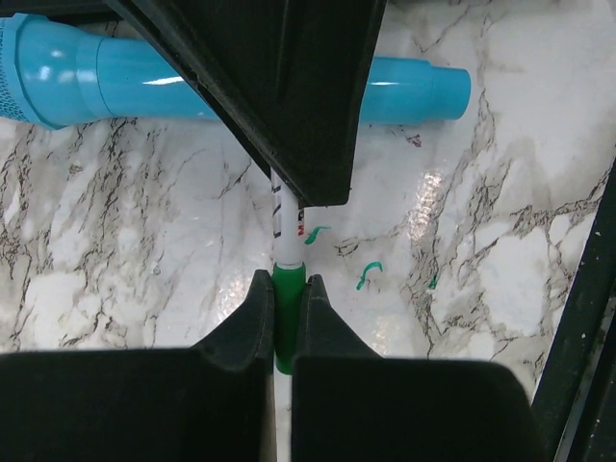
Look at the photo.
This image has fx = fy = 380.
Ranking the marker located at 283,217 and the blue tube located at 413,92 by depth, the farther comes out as the blue tube.
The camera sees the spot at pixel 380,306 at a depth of 202 mm.
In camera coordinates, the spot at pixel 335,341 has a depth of 82 mm.
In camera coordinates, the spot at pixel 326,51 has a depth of 92 mm.
